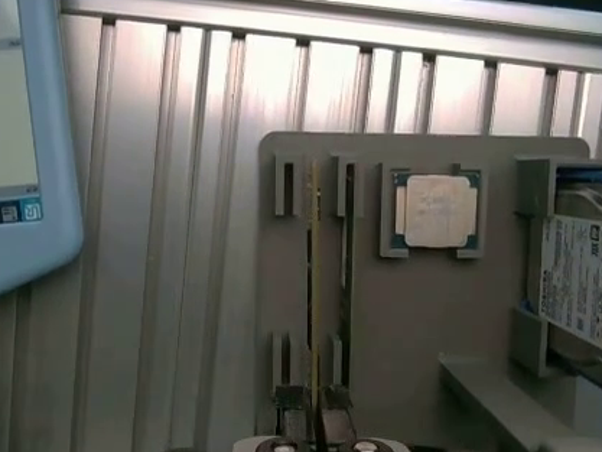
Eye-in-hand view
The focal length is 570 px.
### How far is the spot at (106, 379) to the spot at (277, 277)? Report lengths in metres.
~0.127 metres

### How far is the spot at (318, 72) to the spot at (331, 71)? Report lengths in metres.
~0.008 metres

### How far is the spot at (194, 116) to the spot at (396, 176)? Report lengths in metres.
~0.129 metres

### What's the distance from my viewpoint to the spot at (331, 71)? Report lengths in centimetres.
~35.4 centimetres

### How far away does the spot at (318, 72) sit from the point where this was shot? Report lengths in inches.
~13.9 inches

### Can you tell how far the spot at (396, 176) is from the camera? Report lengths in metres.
~0.343 metres

